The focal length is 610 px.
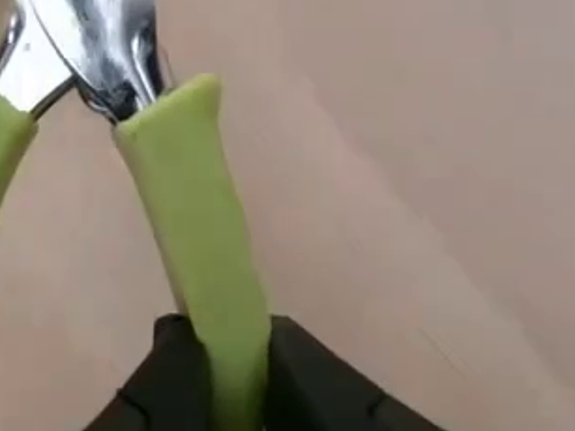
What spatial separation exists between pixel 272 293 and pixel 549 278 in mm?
66

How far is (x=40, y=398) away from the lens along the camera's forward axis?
6.14 inches

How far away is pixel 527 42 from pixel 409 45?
2.8cm

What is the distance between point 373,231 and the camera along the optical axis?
16.0 centimetres

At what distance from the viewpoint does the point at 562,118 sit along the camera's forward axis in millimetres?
162

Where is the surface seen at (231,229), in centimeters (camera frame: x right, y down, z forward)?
(-0.8, 0.2, 8.5)

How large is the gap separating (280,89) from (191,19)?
32 millimetres

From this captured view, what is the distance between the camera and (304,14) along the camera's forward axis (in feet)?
0.55

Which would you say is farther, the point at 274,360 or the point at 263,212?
the point at 263,212

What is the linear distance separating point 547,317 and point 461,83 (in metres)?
0.06

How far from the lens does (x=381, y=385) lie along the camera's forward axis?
6.10 inches

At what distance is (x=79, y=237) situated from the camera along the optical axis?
6.34 inches

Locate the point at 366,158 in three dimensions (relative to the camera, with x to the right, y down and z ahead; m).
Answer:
(0.019, -0.014, 0.162)

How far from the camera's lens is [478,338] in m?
0.16

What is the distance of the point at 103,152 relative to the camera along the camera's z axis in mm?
164

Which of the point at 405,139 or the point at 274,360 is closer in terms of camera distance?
the point at 274,360

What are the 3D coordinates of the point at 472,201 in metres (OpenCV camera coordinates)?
(0.044, -0.003, 0.160)

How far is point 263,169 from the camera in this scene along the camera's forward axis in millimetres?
162

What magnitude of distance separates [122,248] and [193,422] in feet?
0.33
